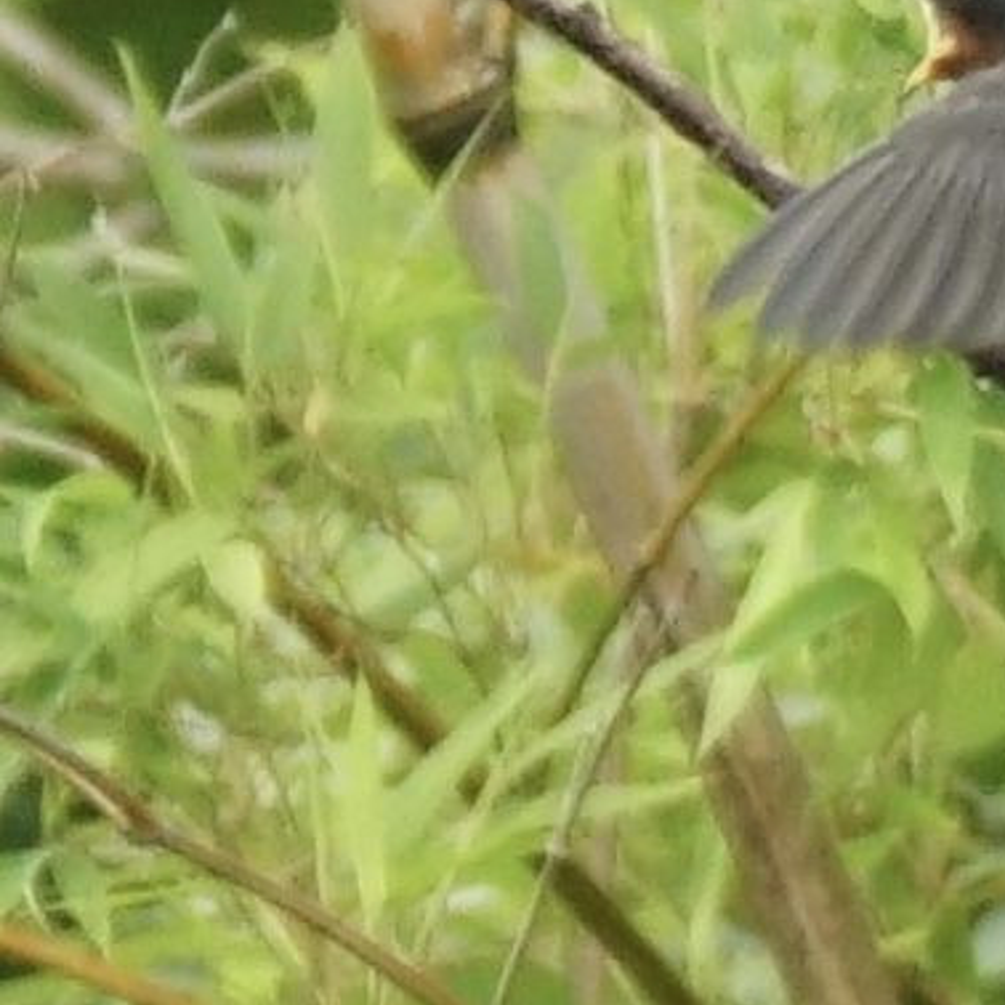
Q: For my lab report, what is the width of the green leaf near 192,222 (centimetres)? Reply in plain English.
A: The breadth of the green leaf near 192,222 is about 1.0 cm.
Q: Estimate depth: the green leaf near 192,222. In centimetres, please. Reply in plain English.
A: The green leaf near 192,222 lies at roughly 113.7 cm from the camera.
